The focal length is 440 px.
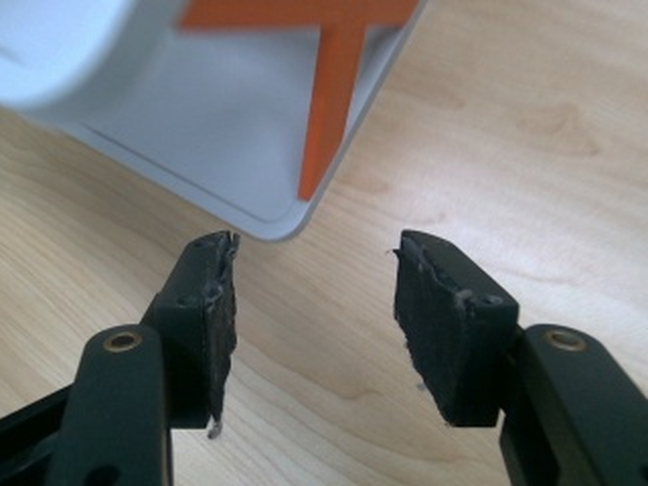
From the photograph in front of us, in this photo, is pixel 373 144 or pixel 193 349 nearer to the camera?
pixel 193 349

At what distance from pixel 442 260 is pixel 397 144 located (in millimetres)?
167

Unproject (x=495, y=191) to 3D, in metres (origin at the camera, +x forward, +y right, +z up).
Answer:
(0.231, 0.085, 0.026)

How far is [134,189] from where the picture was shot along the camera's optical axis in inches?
10.83

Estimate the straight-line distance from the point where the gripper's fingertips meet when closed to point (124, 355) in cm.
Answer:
5.8

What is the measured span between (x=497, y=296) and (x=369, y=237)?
0.544 ft

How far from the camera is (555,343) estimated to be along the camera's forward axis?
7.1 cm

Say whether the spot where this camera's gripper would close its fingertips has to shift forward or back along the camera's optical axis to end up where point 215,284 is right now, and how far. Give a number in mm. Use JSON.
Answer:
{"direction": "back", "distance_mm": 35}

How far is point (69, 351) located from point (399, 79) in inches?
10.33

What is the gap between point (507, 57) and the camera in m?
0.239

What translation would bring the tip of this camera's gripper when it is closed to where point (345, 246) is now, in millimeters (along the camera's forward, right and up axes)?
(130, 13, 5)

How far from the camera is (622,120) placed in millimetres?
224

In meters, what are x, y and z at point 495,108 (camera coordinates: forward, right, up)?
(0.237, 0.088, 0.070)

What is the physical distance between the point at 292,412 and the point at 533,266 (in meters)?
0.143

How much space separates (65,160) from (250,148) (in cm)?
14.3

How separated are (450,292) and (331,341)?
6.52 inches

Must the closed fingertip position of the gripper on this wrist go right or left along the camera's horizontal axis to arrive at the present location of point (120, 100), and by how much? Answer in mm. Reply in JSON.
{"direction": "left", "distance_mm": 41}

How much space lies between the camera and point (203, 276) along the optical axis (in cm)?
8.1

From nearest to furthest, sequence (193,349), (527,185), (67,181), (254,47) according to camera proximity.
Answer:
(193,349) → (527,185) → (254,47) → (67,181)

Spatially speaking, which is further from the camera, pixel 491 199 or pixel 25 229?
pixel 25 229

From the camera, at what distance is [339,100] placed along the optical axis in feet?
0.683

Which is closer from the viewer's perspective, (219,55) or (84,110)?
(84,110)

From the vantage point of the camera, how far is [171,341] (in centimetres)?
7.1

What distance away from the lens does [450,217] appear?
0.766ft

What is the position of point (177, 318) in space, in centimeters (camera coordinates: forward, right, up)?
(7.0, -2.4, -1.2)

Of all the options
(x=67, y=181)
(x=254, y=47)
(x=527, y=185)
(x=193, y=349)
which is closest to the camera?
(x=193, y=349)

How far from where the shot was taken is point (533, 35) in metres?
0.238
